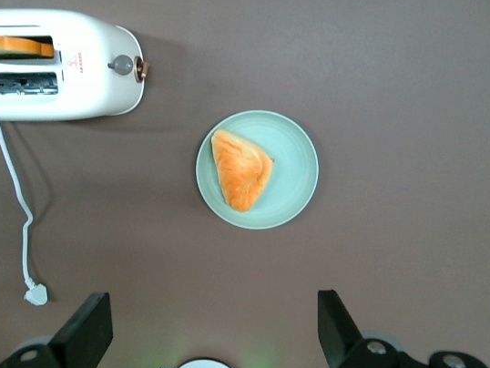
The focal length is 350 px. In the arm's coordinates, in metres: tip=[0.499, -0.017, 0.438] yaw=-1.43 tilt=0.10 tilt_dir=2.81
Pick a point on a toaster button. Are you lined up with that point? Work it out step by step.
Toaster button: pixel (122, 66)
Spot straight below the gripper: (246, 144)
Offset right in the picture ≈ -0.145 m
Offset up in the picture ≈ 0.118 m
Picture right, in the arm's axes = (cos(yaw), sin(yaw)) = (cos(-1.43), sin(-1.43)) = (0.140, -0.990)
Picture up, in the arm's axes = (-sin(yaw), cos(yaw)) = (0.990, 0.140)
Move = offset right × picture right + offset up × picture up = -0.145 × (0.140, -0.990) + 0.118 × (0.990, 0.140) = (0.097, 0.160) m
New position = tip + move = (0.499, -0.017) + (0.097, 0.160) = (0.596, 0.143) m
Distance to move = √(0.097² + 0.160²) = 0.187 m
Lined up (within 0.02 m)? 0.187 ≥ 0.02, so no
